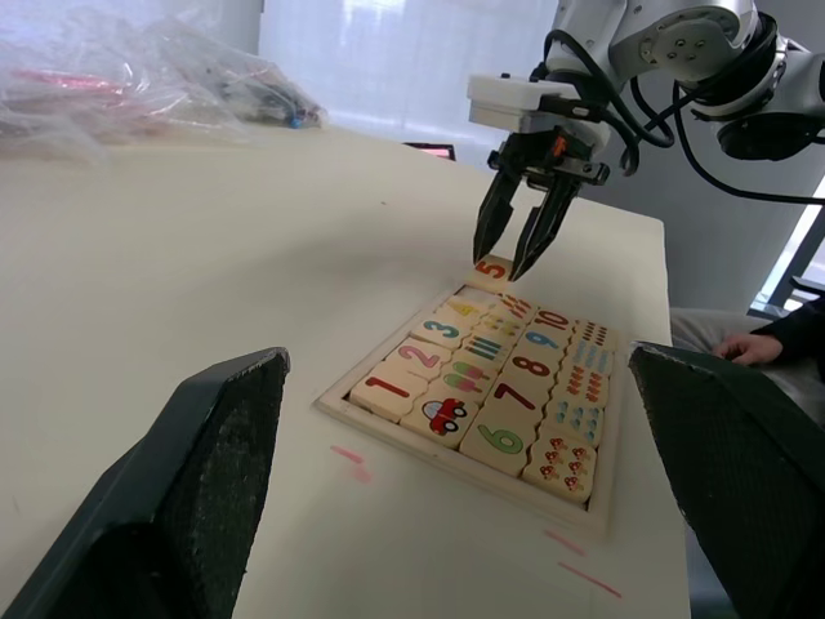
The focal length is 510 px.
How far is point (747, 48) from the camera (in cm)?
34.8
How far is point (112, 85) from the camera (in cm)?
49.4
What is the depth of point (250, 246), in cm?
35.8
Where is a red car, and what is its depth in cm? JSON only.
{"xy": [442, 413], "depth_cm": 23.3}
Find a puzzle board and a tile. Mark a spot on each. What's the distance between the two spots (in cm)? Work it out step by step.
Puzzle board: at (499, 387), depth ≈ 26.0 cm
Tile: at (388, 392), depth ≈ 23.8 cm
Difference in the image plane ≈ 5.6 cm
Depth difference = 26.0 − 23.8 = 2.2 cm
Distance = √(difference in the image plane² + depth difference²) = √(5.6² + 2.2²) = 6.0 cm
